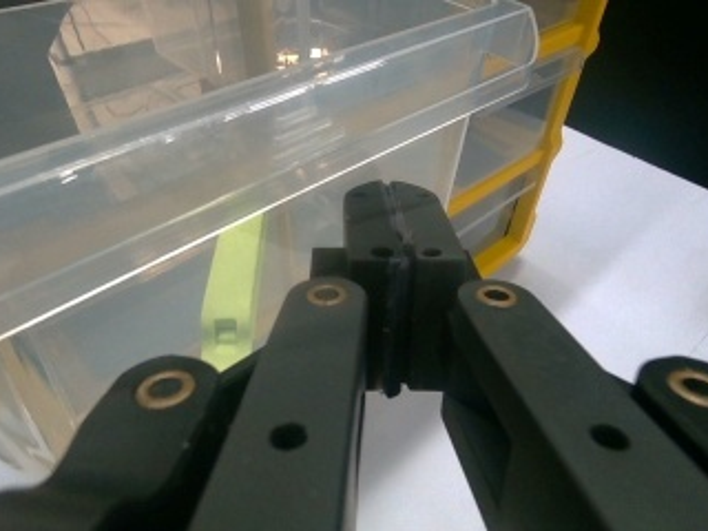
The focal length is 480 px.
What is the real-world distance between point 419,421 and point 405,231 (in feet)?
0.883

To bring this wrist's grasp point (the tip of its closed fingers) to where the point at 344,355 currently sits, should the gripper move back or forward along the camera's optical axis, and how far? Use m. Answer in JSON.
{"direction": "back", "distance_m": 0.040}

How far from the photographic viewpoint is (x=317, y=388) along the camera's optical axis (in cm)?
6.2

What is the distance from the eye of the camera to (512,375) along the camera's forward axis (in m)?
0.064

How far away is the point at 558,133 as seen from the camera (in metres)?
0.377

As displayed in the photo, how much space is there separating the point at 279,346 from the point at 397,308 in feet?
0.106

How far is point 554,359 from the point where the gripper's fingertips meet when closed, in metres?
0.050

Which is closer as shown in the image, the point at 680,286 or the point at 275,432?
the point at 275,432

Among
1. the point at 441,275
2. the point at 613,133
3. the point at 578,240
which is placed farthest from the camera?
the point at 613,133

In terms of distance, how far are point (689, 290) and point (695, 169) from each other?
0.325 m

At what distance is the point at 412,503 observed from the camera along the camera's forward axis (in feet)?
0.993

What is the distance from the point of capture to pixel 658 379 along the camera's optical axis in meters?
0.064

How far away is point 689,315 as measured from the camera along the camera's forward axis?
0.419 metres

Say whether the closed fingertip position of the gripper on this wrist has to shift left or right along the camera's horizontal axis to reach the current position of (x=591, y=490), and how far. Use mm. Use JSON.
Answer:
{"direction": "right", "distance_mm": 20}

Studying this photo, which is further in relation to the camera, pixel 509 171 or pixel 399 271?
pixel 509 171

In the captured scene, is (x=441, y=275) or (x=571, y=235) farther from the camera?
(x=571, y=235)

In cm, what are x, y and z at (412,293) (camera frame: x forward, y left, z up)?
(9.5, -1.2, -0.5)

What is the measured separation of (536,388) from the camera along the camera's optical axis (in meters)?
0.062

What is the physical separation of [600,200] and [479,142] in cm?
29.5

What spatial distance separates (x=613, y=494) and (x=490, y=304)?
37 mm

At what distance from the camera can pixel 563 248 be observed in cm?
47.8

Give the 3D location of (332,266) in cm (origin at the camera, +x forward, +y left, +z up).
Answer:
(9.9, 0.4, 0.0)

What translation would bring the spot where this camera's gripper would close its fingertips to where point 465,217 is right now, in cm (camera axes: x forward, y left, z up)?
(24.1, -7.7, 3.0)

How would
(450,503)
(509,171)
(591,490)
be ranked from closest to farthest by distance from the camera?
(591,490), (450,503), (509,171)

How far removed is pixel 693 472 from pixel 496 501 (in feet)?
0.092

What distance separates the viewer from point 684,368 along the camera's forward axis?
0.216 feet

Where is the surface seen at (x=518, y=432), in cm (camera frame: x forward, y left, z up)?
(6.1, -2.1, -2.1)
